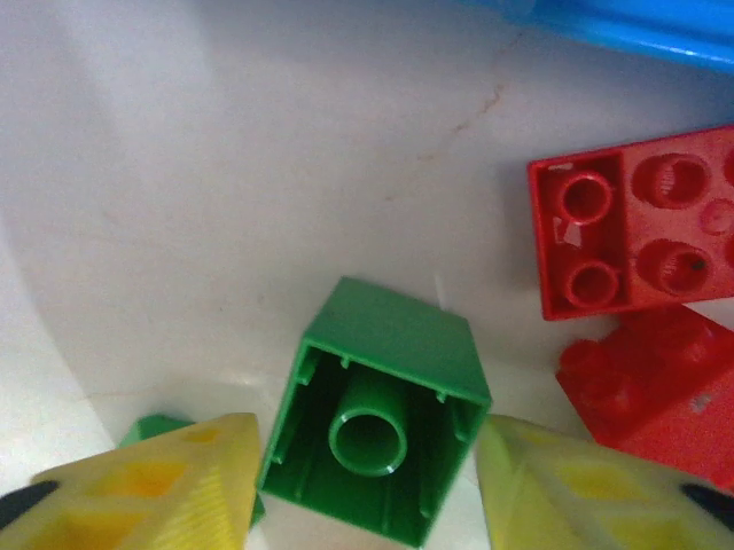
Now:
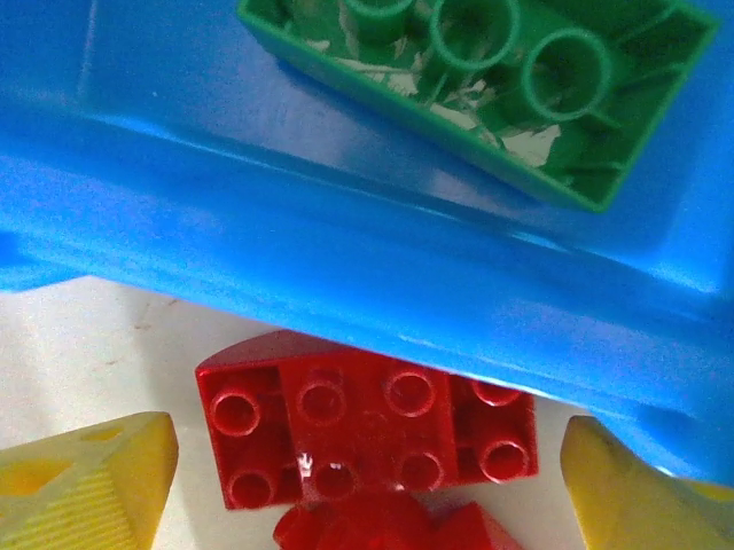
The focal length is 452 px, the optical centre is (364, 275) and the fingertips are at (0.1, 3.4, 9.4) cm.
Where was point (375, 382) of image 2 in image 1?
[728, 163]
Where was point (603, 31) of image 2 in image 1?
out of view
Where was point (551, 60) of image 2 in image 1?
out of view
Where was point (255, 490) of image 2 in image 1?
[593, 287]
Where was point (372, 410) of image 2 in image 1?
[725, 196]
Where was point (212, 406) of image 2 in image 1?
[561, 192]
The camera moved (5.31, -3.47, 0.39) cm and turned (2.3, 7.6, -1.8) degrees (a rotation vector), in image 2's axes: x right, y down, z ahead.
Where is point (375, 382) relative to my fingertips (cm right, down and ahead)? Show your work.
In image 1: (728, 163)
Lens distortion: small
With the camera's turn undone = (728, 163) rotated by (-2.3, -7.6, 1.8) degrees = (638, 201)
Shift in x = 638 - 375 = 263 px
Pixels from centre = 638 - 364 = 274 px
Depth = (focal length * move right - pixels from centre * move ahead) / shift = (452 * 5.31 - 274 * 0.39) / 263 = (2400.12 - 106.86) / 263 = 2293.26 / 263 = 8.7 cm
Right of the camera = (x - centre x) * depth / focal length = (375 - 364) * 8.7 / 452 = 0.2 cm
Down from the camera = (y - centre y) * depth / focal length = (382 - 275) * 8.7 / 452 = 2.1 cm
Offset = (right, down, depth) - fingertips = (0.2, 2.1, 8.7) - (0.1, 3.4, 9.4) = (0.1, -1.3, -0.7) cm
Between the fingers? maybe
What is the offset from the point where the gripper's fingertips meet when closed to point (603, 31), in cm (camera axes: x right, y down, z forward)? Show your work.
In image 1: out of view, so can't triangulate
Depth ~ 7.6 cm
Right of the camera = (x - centre x) * depth / focal length = (603 - 364) * 7.6 / 452 = 4.0 cm
Down from the camera = (y - centre y) * depth / focal length = (31 - 275) * 7.6 / 452 = -4.1 cm
Offset = (right, down, depth) - fingertips = (4.0, -4.1, 7.6) - (0.1, 3.4, 9.4) = (3.9, -7.5, -1.8) cm
Between the fingers? no
